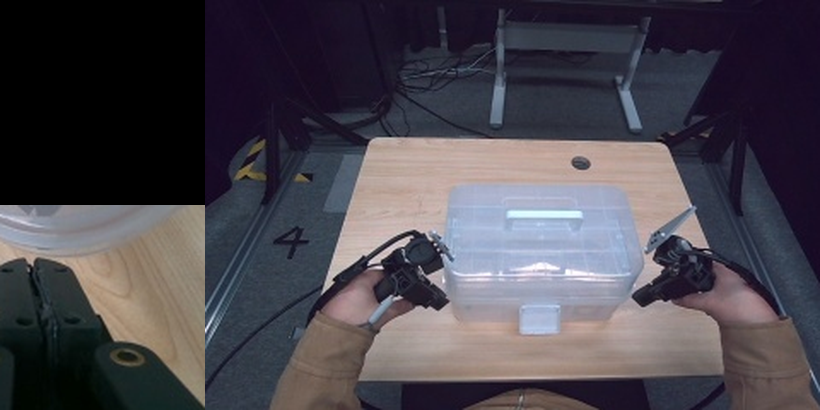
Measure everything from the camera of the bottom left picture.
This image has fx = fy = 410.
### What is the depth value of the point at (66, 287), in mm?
Roughly 98 millimeters.

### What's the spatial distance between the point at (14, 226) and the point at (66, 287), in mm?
Roughly 117 millimeters.

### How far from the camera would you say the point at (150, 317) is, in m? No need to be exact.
Roughly 0.21 meters.

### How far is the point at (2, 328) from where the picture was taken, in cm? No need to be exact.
Roughly 8 centimeters.

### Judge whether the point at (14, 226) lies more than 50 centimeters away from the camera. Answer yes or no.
No.

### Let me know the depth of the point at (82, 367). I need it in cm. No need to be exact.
Roughly 8 centimeters.

